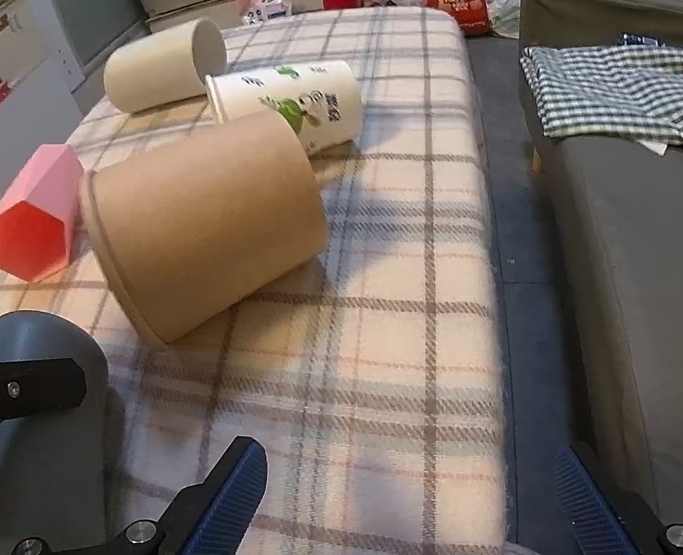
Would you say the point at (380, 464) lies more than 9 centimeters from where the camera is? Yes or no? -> yes
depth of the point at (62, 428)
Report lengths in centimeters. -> approximately 13.7 centimeters
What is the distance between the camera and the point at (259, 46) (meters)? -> approximately 0.407 meters
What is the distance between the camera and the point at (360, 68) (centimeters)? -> approximately 33.5 centimeters
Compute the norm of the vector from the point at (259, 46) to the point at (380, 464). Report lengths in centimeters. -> approximately 41.7 centimeters
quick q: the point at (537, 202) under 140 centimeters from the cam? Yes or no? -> yes
